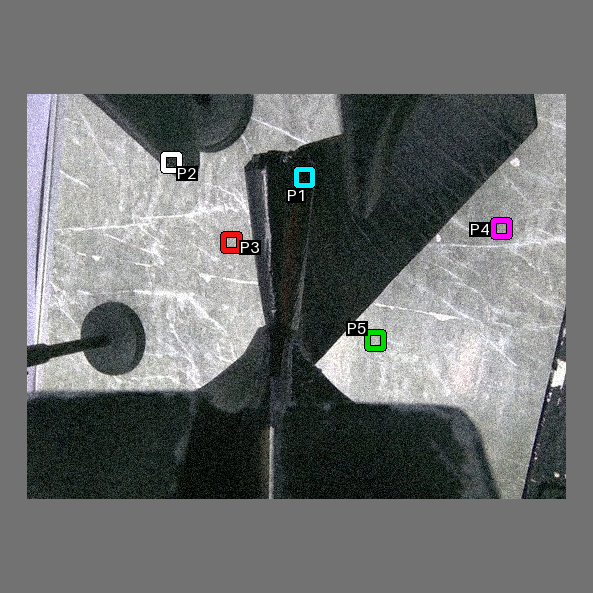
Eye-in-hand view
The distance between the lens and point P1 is 109 mm.
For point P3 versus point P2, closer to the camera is point P2.
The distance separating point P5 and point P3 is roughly 224 mm.
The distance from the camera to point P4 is 350 mm.
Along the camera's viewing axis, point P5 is 392 mm out.
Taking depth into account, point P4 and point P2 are 347 mm apart.
